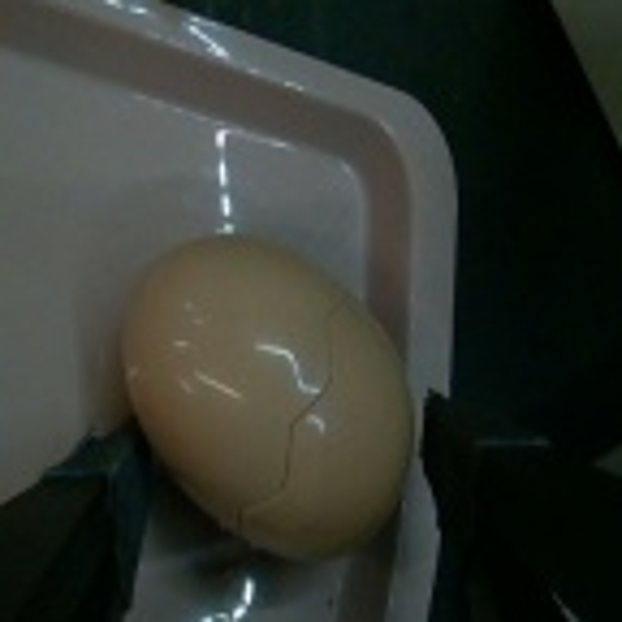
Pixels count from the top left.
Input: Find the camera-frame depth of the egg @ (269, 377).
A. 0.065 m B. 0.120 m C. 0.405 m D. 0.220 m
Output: B
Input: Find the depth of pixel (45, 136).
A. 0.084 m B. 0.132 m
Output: B
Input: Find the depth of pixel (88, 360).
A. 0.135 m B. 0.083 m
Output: A
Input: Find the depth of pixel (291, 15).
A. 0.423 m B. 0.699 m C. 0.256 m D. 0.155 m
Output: D
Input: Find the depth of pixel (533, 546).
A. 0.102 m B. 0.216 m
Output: A
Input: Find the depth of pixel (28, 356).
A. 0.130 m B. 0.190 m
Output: A
